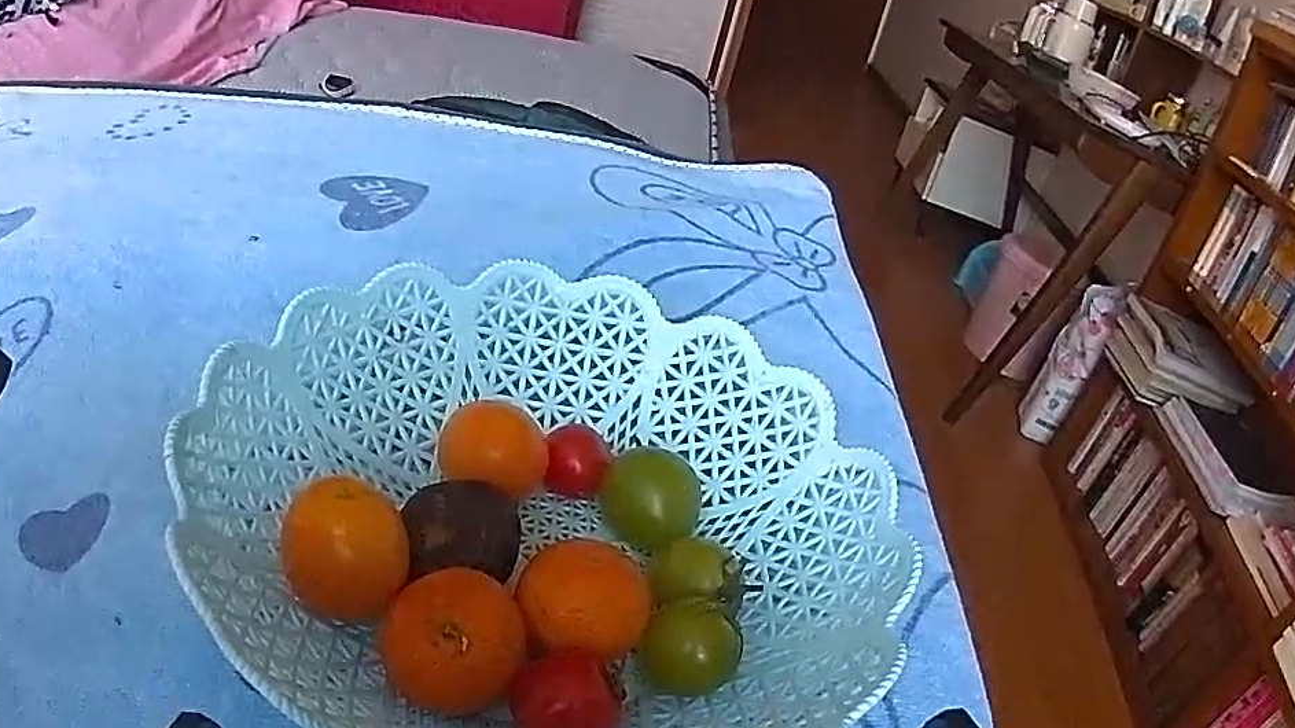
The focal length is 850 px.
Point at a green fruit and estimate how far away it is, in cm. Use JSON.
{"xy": [654, 499], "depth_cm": 27.4}
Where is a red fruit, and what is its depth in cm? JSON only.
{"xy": [562, 698], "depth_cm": 21.1}
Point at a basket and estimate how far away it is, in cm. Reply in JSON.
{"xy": [356, 382], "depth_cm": 29.0}
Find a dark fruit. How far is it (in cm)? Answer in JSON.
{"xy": [455, 518], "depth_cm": 24.4}
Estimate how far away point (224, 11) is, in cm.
158.3
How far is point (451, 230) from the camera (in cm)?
43.4
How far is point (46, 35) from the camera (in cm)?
102.3
